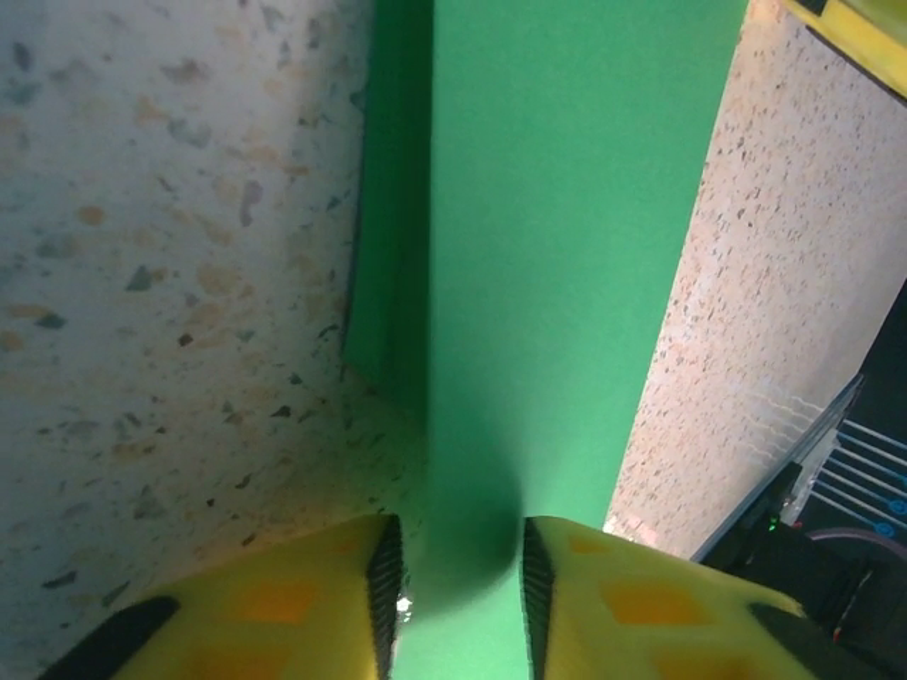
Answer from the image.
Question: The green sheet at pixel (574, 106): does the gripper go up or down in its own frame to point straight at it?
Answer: up

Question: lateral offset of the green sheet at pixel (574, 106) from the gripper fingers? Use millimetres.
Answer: 17 to the right

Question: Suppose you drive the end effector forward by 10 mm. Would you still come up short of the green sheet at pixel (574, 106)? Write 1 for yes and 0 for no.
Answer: 1

